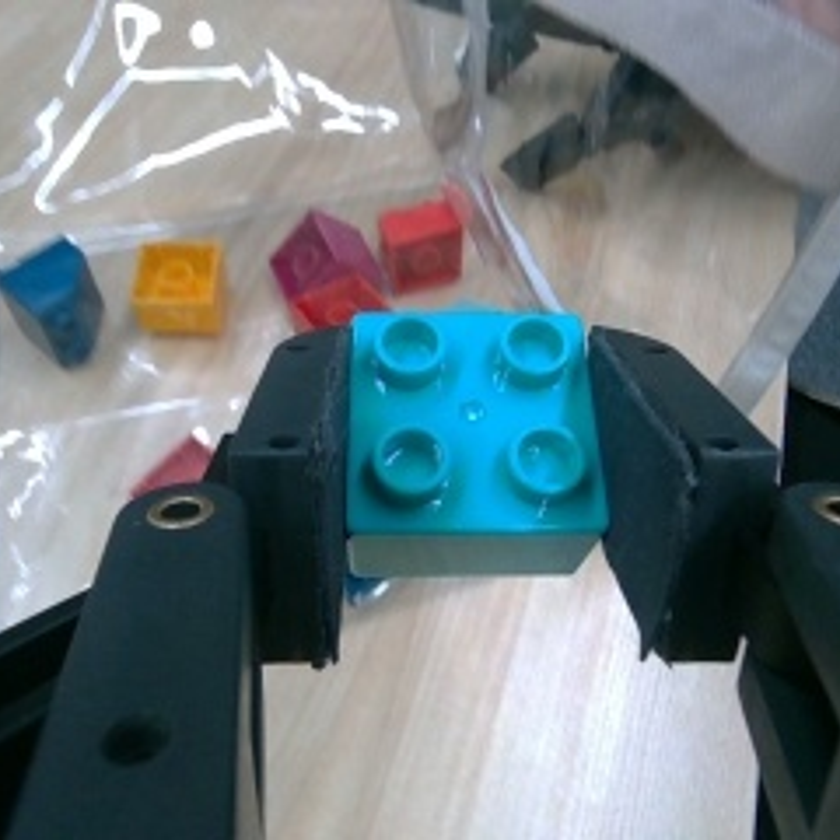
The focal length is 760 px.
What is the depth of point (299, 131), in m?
0.389
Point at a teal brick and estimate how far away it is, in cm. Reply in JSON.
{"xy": [477, 449], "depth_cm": 11.1}
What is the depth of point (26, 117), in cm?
38.0
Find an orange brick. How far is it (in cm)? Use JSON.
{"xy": [176, 285], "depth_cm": 30.1}
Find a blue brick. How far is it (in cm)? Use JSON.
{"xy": [54, 299], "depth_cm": 27.7}
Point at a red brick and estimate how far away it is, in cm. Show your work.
Pixel: (421, 243)
Opposite edges: (381, 257), (462, 236)
Apparent size = sqrt((462 - 381)^2 + (257 - 236)^2) = 84 px
Physical size: about 3.5 cm
Depth = focal length * physical size / apparent size = 760 * 3.5 / 84 = 31.7 cm
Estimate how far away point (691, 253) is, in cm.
35.8
